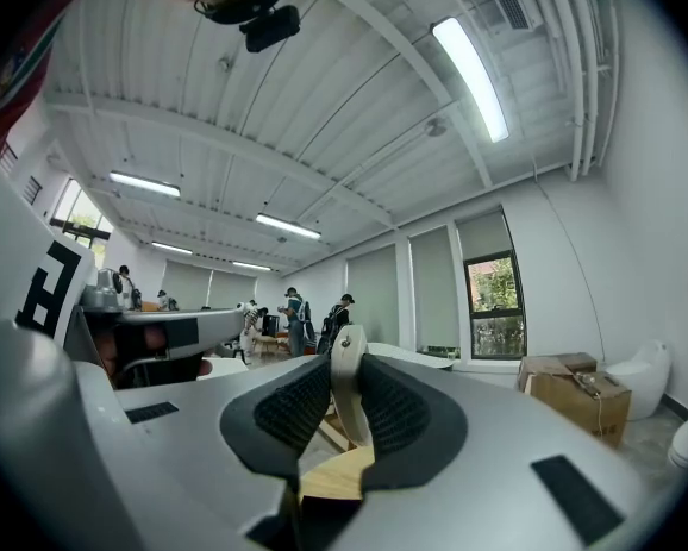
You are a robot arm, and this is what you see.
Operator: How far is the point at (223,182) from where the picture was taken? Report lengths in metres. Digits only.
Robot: 2.44
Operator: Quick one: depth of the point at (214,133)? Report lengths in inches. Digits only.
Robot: 58
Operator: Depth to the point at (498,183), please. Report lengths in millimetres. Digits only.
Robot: 1951
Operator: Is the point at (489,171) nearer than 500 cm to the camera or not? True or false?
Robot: true
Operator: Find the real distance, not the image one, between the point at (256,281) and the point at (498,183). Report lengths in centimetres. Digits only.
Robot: 671
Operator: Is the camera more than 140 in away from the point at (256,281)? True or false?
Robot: true
